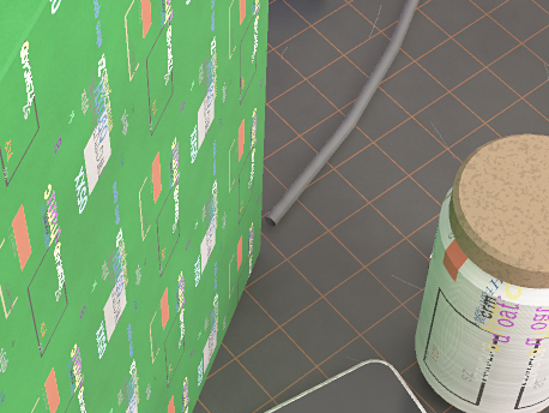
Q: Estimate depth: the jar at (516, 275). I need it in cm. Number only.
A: 52.0
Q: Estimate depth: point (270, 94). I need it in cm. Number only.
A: 69.8
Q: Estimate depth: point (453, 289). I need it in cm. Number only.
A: 54.7
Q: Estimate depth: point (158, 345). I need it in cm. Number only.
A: 50.9
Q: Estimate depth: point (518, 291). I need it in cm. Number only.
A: 52.8
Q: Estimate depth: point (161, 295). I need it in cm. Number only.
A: 49.1
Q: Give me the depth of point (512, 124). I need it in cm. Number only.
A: 69.1
